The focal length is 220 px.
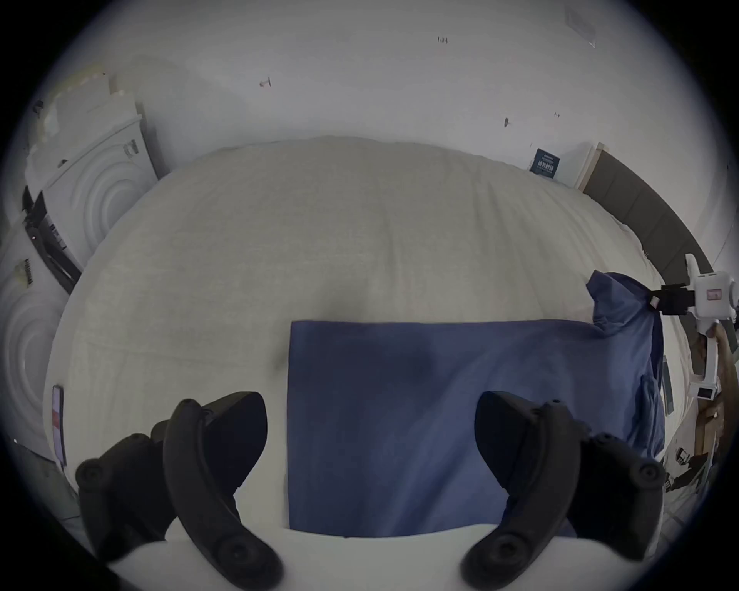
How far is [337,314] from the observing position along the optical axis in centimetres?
22.3

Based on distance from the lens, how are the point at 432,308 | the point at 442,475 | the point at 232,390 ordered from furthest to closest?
1. the point at 432,308
2. the point at 232,390
3. the point at 442,475

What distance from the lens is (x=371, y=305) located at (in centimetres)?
23.1

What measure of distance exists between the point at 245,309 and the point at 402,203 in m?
0.296

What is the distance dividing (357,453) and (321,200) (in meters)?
0.366

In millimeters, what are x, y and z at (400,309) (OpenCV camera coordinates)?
(33, 14, 230)

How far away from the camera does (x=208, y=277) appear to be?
9.54 inches

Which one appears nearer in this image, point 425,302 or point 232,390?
point 232,390

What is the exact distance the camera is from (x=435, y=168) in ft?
1.624

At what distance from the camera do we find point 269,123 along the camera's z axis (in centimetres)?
63.3

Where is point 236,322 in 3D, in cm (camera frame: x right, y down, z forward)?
(-14.5, 2.8, 20.9)

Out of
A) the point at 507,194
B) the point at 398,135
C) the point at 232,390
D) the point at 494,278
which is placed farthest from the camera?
the point at 398,135

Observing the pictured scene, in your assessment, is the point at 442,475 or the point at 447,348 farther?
the point at 447,348

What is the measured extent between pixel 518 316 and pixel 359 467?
0.242 metres

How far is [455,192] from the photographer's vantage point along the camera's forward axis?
0.407 m

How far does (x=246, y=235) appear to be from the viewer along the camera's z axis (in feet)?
0.957

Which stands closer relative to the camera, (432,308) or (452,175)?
(432,308)

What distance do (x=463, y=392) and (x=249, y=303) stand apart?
242 mm

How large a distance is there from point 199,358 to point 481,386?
0.286 m

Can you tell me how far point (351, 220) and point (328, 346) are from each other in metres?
0.201

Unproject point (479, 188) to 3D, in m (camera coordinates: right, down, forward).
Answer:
(0.263, -0.260, 0.444)

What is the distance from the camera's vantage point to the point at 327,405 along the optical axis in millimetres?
168

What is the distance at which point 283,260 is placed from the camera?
0.864 ft
